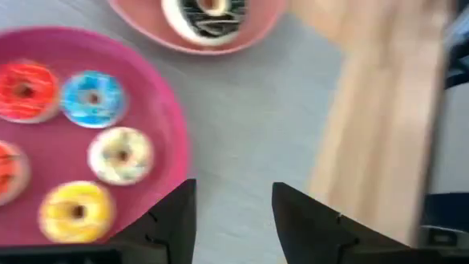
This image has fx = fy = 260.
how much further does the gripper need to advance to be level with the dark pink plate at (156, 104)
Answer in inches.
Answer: 5.8 in
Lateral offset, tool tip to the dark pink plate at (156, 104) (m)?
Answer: left 0.065 m
